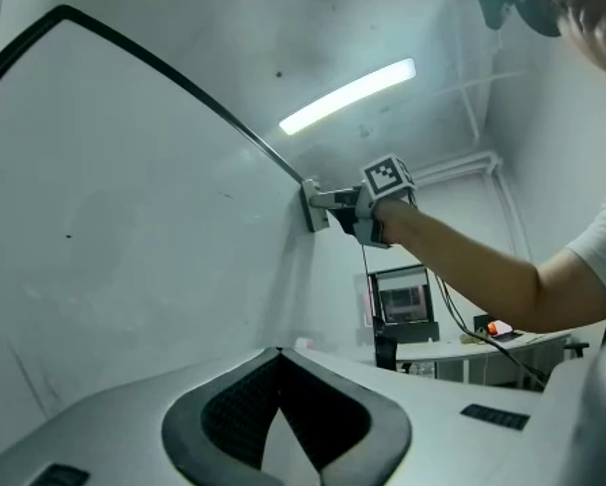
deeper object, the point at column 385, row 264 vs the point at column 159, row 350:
the point at column 385, row 264
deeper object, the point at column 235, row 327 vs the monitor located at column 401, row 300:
the monitor located at column 401, row 300
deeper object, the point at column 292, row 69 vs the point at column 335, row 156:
the point at column 335, row 156
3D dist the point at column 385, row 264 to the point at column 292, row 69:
2.77 m
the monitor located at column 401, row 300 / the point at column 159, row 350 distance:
3.19 m
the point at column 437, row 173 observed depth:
2.46 m
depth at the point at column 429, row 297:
2.61 m
